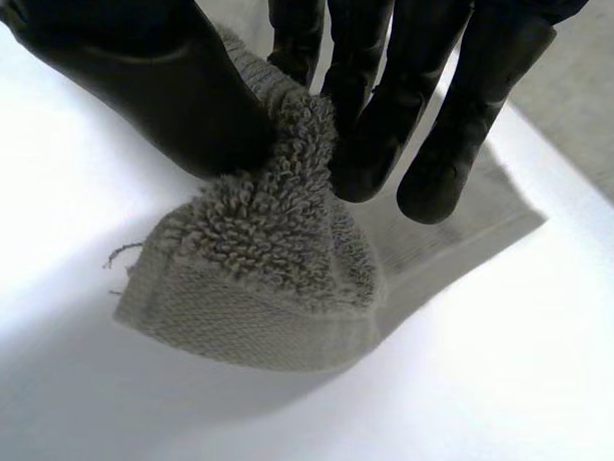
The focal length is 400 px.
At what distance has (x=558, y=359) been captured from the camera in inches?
10.54

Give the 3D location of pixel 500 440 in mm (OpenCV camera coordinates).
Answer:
(99, 107, 201)

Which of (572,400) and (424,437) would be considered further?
(572,400)

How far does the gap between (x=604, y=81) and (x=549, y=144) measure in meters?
0.097

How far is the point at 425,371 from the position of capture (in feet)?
0.660

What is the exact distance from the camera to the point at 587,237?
0.428 m

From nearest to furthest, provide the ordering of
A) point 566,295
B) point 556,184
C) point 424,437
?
point 424,437
point 566,295
point 556,184

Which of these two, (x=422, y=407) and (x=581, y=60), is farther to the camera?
(x=581, y=60)

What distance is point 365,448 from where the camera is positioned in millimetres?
161

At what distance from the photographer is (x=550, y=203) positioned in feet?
1.404

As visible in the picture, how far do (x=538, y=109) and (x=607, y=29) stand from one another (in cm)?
11.6

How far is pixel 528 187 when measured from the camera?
1.391ft

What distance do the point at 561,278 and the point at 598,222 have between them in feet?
0.643

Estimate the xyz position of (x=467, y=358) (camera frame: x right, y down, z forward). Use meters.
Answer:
(0.090, 0.072, 0.222)

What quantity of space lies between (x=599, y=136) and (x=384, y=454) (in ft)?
1.848

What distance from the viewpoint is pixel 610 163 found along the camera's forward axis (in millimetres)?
535

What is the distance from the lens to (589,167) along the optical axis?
55.2 cm

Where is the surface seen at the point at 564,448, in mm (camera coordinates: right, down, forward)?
(145, 123, 223)

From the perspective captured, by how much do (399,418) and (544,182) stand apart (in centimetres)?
39.3

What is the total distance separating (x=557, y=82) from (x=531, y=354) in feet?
1.471

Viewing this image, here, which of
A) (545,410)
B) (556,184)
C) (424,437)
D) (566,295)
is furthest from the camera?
(556,184)

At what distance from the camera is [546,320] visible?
28.7 cm

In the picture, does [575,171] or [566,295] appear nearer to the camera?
[566,295]
